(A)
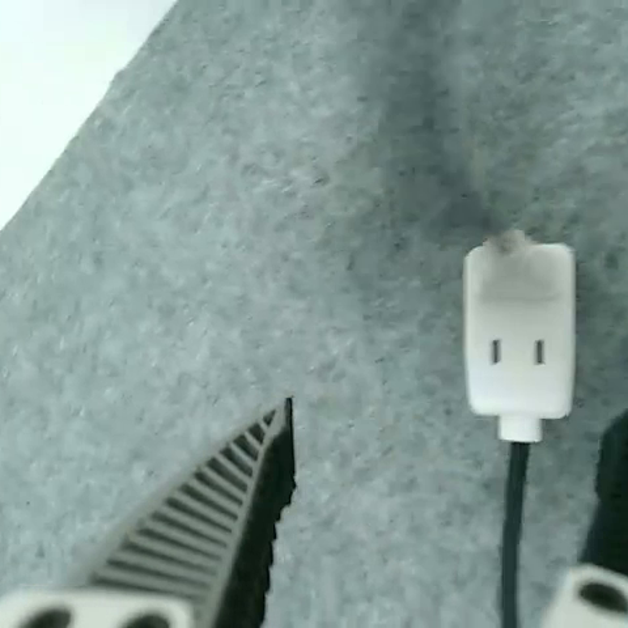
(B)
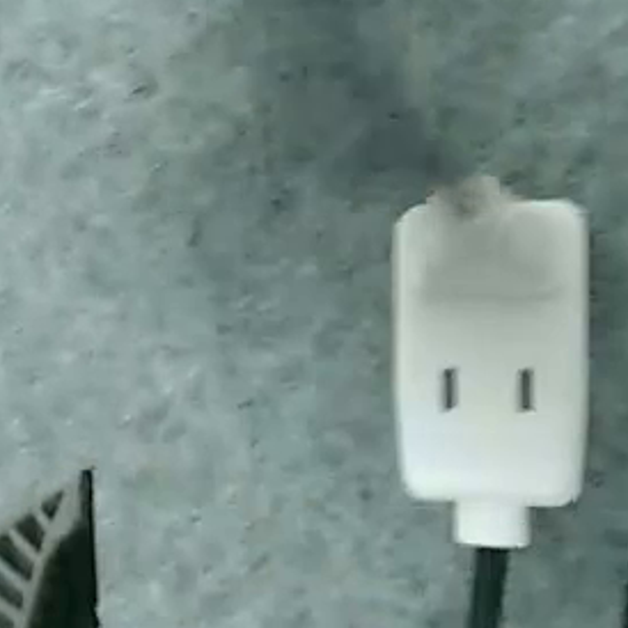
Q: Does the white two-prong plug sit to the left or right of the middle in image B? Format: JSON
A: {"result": "right"}
